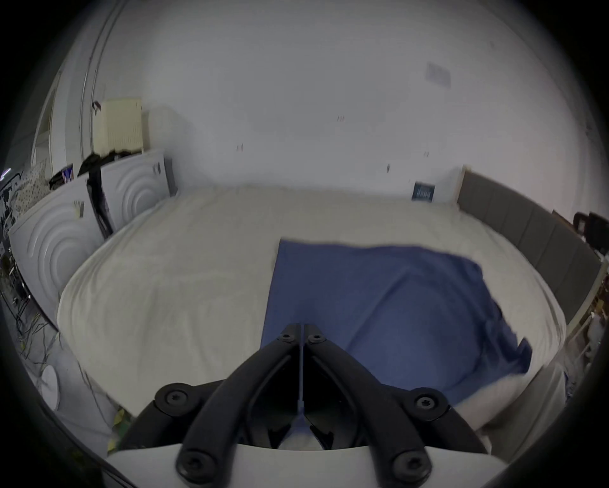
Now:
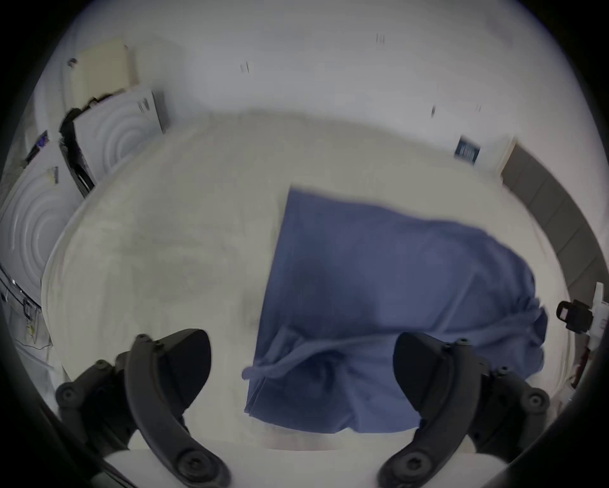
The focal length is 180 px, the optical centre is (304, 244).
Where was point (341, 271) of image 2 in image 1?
[308, 282]
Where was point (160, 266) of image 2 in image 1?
[199, 285]
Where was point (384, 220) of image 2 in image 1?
[337, 254]
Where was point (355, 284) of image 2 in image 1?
[316, 287]
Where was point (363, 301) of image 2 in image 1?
[322, 295]
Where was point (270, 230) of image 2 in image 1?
[267, 264]
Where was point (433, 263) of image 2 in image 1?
[371, 274]
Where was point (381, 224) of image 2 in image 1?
[334, 256]
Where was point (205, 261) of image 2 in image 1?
[230, 281]
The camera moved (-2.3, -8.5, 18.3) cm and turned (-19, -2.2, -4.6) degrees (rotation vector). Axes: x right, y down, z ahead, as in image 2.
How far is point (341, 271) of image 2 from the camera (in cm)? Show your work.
In image 1: (308, 282)
Lens distortion: small
Corrected for the turn = (308, 282) rotated by (19, 2.2, 4.6) degrees = (314, 222)
Parallax in y = 222 - 271 = -49 px
Pixels from centre = 222 - 244 = -22 px
Depth = (focal length × move down - pixels from centre × move ahead) / parallax = (180 × (-8.5) - (-22) × 18.3) / (-49) = (-1530 - (-402.6)) / (-49) = -1127.4 / (-49) = 23.0 cm
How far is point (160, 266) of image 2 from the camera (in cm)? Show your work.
In image 1: (199, 285)
Lens distortion: too large to triangulate
Depth by eye ≈ 20.9 cm
